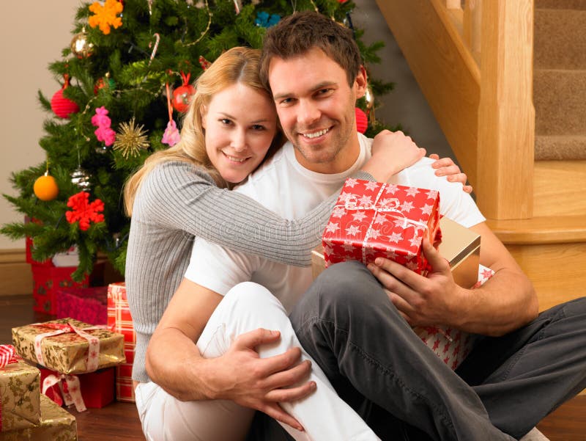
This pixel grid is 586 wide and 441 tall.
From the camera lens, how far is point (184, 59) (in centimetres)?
215

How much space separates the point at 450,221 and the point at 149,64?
1.22 metres

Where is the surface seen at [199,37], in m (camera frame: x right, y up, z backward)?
(-0.29, 0.57, -2.23)

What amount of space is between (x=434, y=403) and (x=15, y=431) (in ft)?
2.95

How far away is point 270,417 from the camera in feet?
4.34

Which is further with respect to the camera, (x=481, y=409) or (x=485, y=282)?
(x=485, y=282)

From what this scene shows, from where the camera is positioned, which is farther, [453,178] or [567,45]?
[567,45]

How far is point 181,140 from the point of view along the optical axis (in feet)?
5.55

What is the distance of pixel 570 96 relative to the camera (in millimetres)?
2566

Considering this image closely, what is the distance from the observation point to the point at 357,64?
1552 millimetres

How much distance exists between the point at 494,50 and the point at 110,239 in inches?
53.1

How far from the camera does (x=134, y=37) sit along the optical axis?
2316 mm

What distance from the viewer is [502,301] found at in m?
1.34

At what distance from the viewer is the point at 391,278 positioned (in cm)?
119

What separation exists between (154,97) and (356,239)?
1244mm

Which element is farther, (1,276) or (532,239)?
(1,276)

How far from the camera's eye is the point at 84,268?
92.7 inches

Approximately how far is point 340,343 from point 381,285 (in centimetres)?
12

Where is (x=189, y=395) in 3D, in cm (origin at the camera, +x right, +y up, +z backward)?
(-18, -31, -128)

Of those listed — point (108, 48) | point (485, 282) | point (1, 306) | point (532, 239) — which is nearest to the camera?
point (485, 282)

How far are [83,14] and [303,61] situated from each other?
128cm

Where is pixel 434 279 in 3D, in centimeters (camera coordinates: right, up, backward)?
(24, -10, -122)

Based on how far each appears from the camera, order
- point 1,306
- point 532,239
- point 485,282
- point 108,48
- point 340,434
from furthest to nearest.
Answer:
point 1,306 → point 108,48 → point 532,239 → point 485,282 → point 340,434
